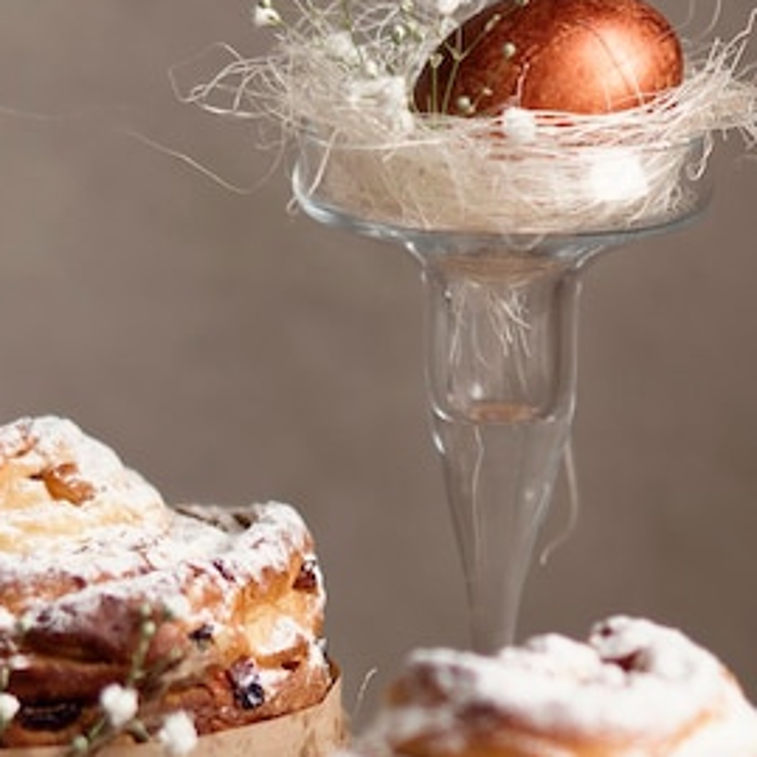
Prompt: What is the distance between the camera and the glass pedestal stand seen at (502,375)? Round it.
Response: around 0.99 meters

